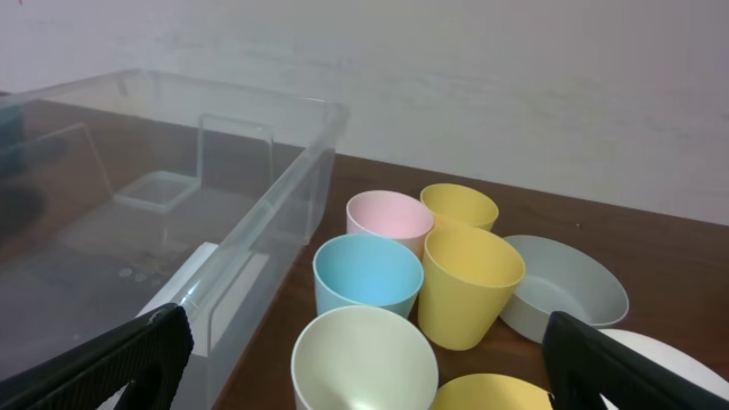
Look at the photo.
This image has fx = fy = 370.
sideways offset the light blue cup near (368, 268) vs gripper
Measure in centimeters. Digits only. Use signs: + is right.
Answer:
0.5
Fingertips to the yellow cup near (472, 261): how far in centimeters? Digits only.
Answer:
24.7
How far forward along the gripper's pointing direction does the container near (165, 183) sit relative to the gripper's fingertips in centimeters? Digits only.
Answer:
36.0
